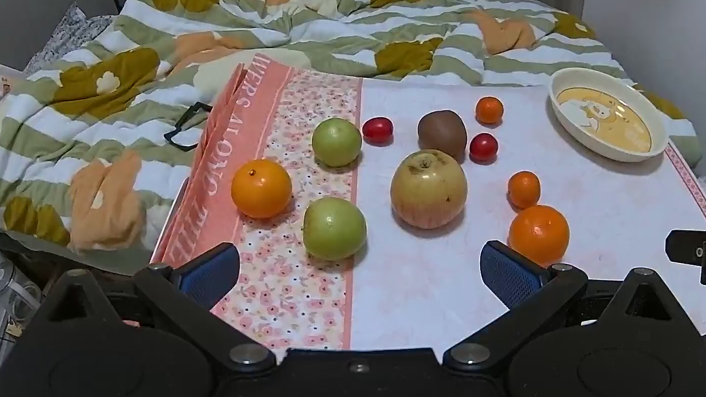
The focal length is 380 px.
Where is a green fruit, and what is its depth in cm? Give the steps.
Pixel: (333, 221)
Opposite edges: (302, 228), (366, 228)
Size in pixels = 366 - 302 = 64 px
Actual size: about 5.3 cm
Distance = focal length * actual size / size in pixels = 380 * 5.3 / 64 = 31.5 cm
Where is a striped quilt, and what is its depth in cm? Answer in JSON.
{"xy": [73, 165], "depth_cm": 67.7}
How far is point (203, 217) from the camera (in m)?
0.353
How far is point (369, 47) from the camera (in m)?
0.947
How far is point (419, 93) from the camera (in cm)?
50.9
